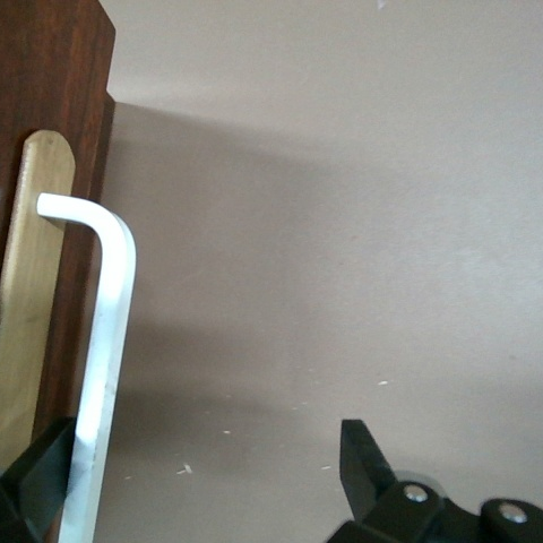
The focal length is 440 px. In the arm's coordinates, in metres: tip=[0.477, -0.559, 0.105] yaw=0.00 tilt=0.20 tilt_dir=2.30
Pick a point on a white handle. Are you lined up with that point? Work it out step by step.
White handle: pixel (95, 413)
Spot straight below the gripper: (247, 385)
Error right in the picture ~ -0.030 m
Error up in the picture ~ 0.018 m (measured in the arm's xy plane; from this camera angle, the point appears below the landing spot)
Picture right, in the arm's axes = (cos(yaw), sin(yaw)) = (cos(0.00), sin(0.00)) = (1.000, 0.000)
Picture up, in the arm's axes = (-sin(yaw), cos(yaw)) = (0.000, 1.000)
Move = error right * picture right + error up * picture up = -0.030 * (1.000, 0.000) + 0.018 * (0.000, 1.000) = (-0.030, 0.018) m
New position = tip + move = (0.477, -0.559) + (-0.030, 0.018) = (0.447, -0.541) m
Length of the move = sqrt((-0.030)**2 + 0.018**2) = 0.035 m
Lined up (within 0.02 m)? 0.035 >= 0.02, so no
